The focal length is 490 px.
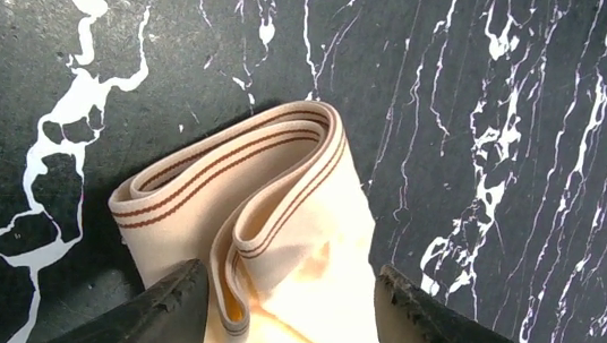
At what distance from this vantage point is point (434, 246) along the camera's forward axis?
0.831 feet

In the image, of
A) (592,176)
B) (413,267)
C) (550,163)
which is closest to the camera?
(413,267)

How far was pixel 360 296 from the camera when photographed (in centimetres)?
19.0

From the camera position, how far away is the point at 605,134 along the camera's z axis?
34.7 cm

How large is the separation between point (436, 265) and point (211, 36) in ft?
0.56

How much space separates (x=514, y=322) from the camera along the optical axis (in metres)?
0.33

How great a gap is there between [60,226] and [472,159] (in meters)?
0.20

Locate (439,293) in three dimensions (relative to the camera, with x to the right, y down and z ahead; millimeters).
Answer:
(76, 68, 268)

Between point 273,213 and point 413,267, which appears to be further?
point 413,267

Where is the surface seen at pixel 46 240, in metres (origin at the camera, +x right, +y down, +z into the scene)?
(-0.073, 0.020, 0.137)

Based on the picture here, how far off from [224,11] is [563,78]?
0.22 m

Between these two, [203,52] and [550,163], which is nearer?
[203,52]

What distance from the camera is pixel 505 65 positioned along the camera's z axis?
0.25 metres

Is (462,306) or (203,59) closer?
(203,59)

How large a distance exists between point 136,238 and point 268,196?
0.04 meters

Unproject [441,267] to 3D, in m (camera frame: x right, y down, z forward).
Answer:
(0.074, 0.052, 0.262)

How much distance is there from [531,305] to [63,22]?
13.37 inches

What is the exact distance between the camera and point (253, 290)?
0.506 feet

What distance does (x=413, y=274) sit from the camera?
249mm

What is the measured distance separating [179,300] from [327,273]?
0.08 m

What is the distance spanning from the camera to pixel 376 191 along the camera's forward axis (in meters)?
0.22

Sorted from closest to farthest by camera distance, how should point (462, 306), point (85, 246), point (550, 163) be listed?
point (85, 246), point (462, 306), point (550, 163)

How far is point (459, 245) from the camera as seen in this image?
0.875 feet
